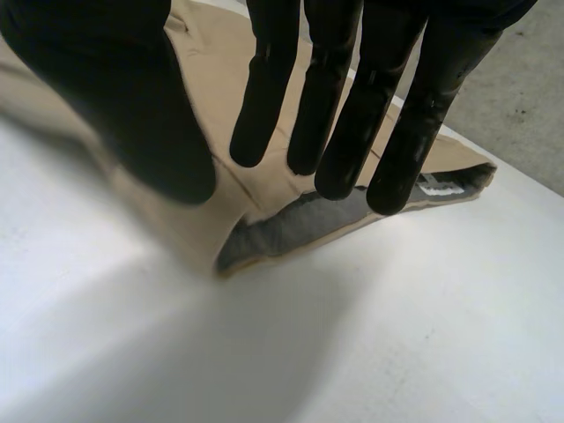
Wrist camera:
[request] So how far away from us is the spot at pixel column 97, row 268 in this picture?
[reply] Approximately 13.7 centimetres
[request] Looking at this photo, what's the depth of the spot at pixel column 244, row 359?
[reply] Approximately 13.1 centimetres
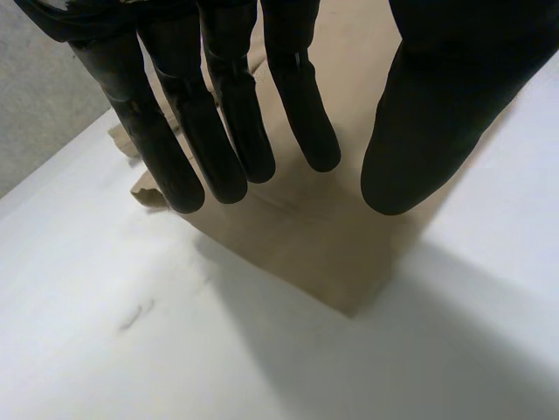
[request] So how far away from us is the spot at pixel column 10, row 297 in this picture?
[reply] Approximately 30.2 centimetres
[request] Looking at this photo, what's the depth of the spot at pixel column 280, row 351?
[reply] Approximately 14.4 centimetres
